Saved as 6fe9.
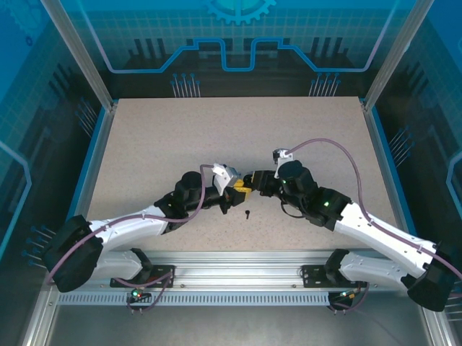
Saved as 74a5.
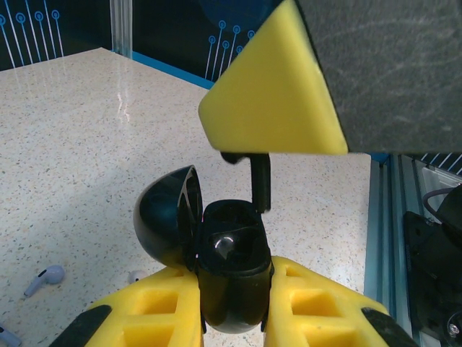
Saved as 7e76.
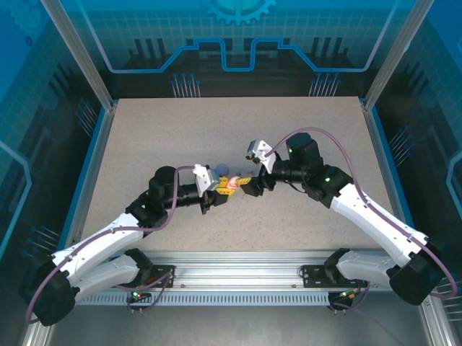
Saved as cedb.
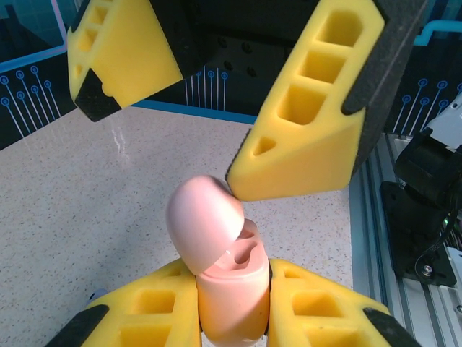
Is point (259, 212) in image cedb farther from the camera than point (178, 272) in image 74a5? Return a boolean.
True
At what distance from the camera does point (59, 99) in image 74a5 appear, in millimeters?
Around 495 mm.
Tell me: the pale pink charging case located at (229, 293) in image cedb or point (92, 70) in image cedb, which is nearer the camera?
The pale pink charging case located at (229, 293) in image cedb.
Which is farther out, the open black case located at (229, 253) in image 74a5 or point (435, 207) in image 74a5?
Point (435, 207) in image 74a5.
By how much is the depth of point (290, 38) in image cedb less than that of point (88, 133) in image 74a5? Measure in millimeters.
313 mm.
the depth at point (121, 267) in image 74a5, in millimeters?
Around 286 mm.
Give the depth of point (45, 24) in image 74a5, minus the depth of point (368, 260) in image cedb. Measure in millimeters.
182 mm.
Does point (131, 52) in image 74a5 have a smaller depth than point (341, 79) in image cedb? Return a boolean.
False
